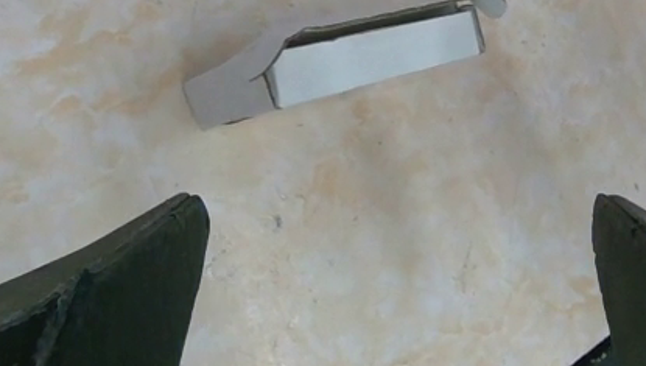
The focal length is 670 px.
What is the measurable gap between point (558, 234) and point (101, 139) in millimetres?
309

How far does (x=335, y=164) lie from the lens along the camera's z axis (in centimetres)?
38.1

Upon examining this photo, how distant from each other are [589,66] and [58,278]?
0.488 metres

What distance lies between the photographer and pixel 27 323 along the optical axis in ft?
0.282

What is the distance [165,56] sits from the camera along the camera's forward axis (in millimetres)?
340

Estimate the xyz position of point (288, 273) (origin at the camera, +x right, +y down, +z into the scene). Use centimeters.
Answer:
(-1.7, 4.6, 35.9)

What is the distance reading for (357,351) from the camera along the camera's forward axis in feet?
1.226

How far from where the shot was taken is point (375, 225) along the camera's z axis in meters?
0.390

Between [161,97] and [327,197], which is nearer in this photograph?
[161,97]

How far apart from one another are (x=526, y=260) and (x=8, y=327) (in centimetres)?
40.4

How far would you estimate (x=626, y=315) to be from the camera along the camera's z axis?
0.124m

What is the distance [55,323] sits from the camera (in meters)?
0.091

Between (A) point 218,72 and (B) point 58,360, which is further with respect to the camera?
(A) point 218,72

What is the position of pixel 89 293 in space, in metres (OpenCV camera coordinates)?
(-0.033, 0.015, 0.101)

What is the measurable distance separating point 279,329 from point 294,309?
0.042 feet

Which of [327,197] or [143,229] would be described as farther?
[327,197]

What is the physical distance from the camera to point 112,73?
0.326 m

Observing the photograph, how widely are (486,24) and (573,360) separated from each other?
24.0 cm

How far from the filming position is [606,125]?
50.9cm

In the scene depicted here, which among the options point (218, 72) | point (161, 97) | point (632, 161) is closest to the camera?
point (218, 72)

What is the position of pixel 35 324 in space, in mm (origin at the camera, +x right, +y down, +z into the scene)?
(-35, 17, 87)

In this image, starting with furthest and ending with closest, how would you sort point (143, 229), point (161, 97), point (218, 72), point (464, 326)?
point (464, 326) > point (161, 97) > point (218, 72) > point (143, 229)

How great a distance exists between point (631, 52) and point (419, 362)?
330 millimetres
